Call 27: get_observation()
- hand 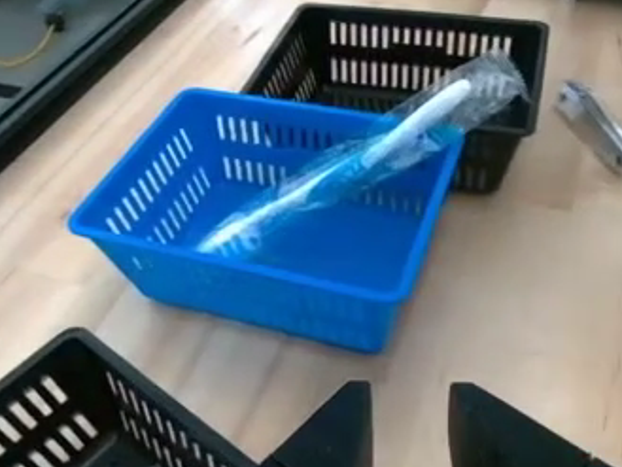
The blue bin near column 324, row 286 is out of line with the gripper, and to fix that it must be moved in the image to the right.
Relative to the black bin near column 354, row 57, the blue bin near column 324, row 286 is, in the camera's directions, 1 cm to the left, 15 cm down and 16 cm back.
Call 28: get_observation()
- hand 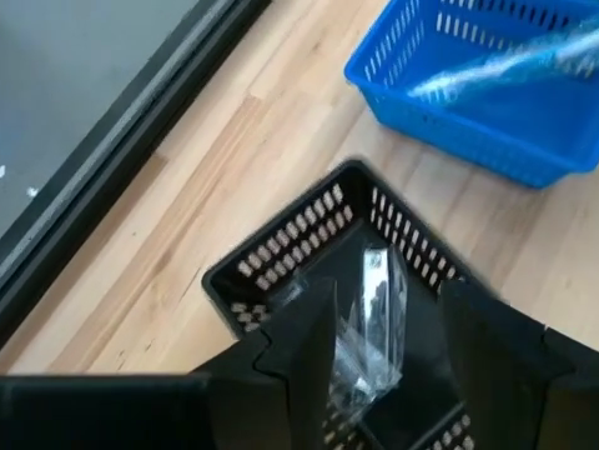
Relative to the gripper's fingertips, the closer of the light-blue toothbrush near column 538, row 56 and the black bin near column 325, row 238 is the black bin.
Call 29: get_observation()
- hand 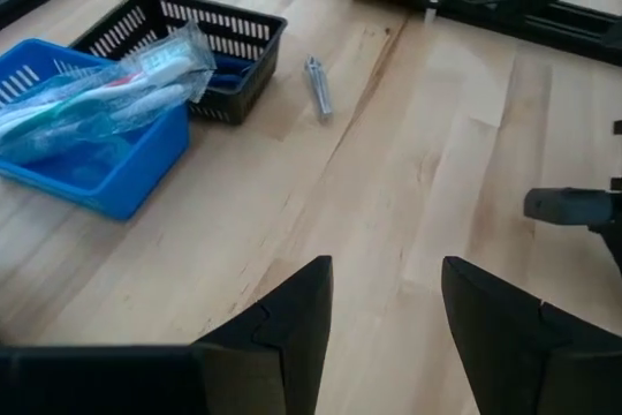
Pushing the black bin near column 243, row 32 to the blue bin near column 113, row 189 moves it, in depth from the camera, closer
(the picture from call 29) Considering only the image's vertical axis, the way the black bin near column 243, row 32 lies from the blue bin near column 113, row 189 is up.
